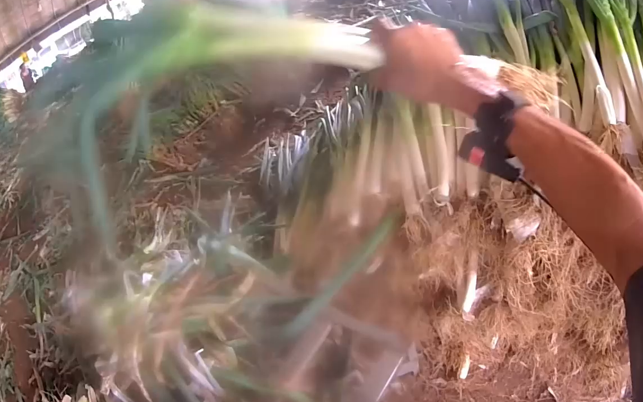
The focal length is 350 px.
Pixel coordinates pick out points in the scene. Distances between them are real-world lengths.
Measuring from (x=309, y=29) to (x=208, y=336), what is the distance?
60.1cm

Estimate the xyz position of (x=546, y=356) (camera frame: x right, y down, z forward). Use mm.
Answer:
(528, 400, 654)

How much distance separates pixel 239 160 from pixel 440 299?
1.153 m

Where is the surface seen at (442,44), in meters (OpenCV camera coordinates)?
(0.123, -0.160, 0.316)

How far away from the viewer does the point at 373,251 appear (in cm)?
75.5

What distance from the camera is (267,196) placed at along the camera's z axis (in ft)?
4.423

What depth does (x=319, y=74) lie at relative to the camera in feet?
6.139

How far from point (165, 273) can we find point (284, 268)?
0.356 meters

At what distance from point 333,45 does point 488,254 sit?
1.608 ft

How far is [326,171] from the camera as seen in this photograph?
1118 mm

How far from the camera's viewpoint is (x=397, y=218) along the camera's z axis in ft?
2.349

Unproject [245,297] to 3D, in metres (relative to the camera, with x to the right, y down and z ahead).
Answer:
(-0.170, 0.213, 0.738)

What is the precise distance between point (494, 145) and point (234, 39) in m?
0.307

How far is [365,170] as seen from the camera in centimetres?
86.6

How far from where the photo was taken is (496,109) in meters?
0.270

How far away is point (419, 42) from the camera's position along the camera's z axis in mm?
313

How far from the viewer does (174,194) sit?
152.7cm
